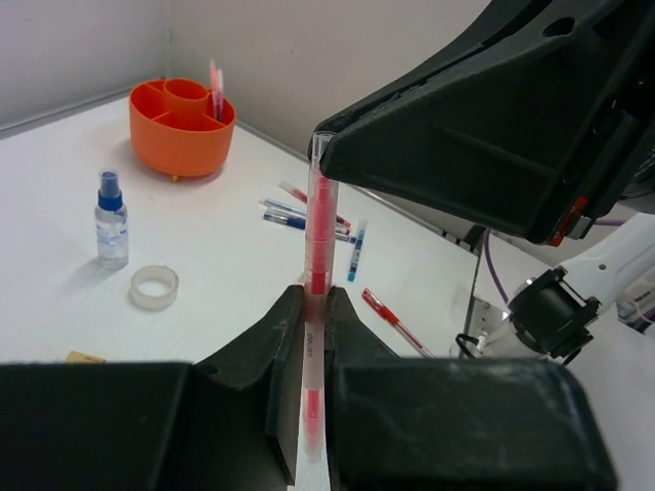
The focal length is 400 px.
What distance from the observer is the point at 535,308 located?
43.9cm

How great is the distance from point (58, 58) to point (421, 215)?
68.9cm

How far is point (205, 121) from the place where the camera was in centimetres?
58.1

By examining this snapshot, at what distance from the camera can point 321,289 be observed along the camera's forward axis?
0.446 ft

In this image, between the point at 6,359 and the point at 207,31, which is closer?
the point at 6,359

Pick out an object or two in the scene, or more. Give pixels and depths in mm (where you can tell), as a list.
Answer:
- tan eraser (84,357)
- red pen (320,215): 123 mm
- spray bottle (111,220): 415 mm
- tape ring (155,286)
- orange tub (174,148): 554 mm

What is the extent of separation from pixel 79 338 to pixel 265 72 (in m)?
0.598

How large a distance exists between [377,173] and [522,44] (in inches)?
2.22

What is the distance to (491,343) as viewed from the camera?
1.706ft

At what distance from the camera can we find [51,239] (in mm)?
464

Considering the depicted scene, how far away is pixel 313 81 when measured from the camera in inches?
29.78

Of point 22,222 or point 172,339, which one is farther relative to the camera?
point 22,222

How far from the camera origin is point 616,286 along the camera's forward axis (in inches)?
15.98

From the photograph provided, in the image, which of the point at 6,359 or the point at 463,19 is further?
the point at 463,19

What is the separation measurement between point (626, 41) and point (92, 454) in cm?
15.5

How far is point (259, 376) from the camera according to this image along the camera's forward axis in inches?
2.52

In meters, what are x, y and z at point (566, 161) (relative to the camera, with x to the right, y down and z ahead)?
(0.078, -0.029, 0.131)

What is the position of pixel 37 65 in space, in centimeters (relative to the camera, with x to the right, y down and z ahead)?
(-45.5, -28.7, 61.4)
